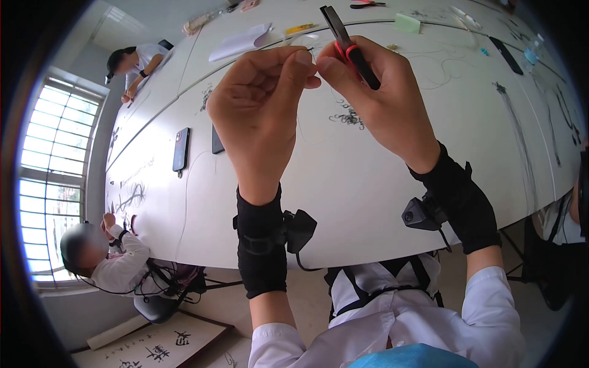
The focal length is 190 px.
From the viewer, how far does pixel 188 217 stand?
0.448 meters

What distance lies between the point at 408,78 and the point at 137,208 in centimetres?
95.2

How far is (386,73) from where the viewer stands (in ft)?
0.378

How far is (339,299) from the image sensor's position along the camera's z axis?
0.476 m

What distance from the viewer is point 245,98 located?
123 millimetres

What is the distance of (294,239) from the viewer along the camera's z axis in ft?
0.787

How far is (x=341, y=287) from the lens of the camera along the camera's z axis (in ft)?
1.567

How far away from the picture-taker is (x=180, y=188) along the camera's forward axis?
0.465 meters

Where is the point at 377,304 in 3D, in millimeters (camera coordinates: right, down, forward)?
(161, 251, 352)

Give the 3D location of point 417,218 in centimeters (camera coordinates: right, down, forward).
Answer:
(12.6, 2.9, 18.7)

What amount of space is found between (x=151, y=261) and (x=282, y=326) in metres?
0.826

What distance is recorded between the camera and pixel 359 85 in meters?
0.121

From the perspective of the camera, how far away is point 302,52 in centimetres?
11.3

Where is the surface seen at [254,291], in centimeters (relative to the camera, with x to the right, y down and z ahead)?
(-8.9, 16.3, 27.8)

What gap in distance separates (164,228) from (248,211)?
0.510m
